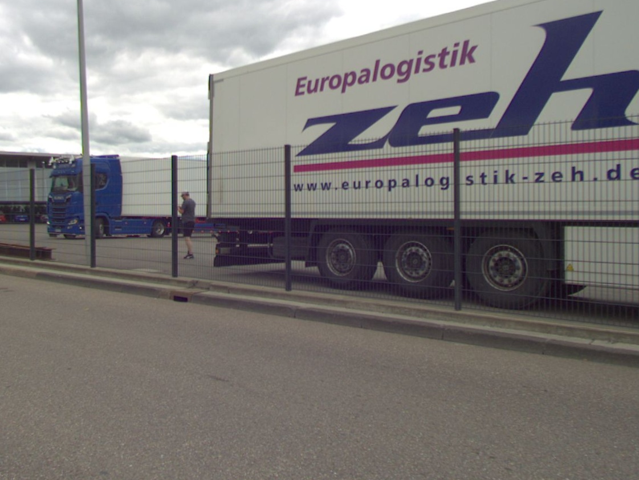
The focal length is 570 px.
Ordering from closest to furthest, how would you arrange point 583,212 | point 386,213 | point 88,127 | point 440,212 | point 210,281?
point 583,212
point 440,212
point 386,213
point 210,281
point 88,127

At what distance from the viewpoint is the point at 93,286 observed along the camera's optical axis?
1021 centimetres

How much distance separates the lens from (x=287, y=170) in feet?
26.7

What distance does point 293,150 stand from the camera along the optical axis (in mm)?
9859

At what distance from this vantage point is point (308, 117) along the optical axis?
9655 mm

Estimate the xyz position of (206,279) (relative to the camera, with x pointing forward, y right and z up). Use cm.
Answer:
(1052, -211, -72)

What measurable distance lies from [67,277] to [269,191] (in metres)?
4.38

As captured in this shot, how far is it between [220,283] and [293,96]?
3.43m

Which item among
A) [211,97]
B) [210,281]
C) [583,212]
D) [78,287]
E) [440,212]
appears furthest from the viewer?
[211,97]

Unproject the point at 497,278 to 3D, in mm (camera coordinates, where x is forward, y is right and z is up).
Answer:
(10083, 2950, -615)

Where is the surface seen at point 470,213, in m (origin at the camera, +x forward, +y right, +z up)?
(8.02, 2.02, 0.37)

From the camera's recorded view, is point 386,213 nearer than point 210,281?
Yes

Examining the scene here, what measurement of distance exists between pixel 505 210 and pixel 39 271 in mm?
9532

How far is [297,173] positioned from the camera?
8.64m

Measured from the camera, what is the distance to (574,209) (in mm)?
7254

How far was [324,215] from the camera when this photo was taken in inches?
379

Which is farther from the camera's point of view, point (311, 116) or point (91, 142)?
point (91, 142)

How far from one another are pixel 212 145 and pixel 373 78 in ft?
12.6

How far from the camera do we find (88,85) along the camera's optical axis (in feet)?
39.8

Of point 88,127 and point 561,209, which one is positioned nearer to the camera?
point 561,209

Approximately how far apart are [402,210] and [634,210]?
2875mm

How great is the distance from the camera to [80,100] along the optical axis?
1192 cm

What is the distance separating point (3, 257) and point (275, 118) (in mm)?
8305
